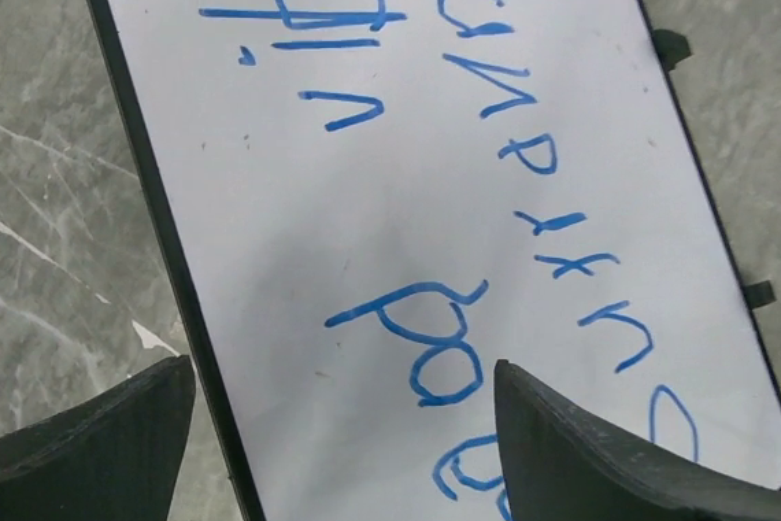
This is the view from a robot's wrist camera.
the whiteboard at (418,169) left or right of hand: right
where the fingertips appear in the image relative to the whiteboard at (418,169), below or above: below
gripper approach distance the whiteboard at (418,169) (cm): 11
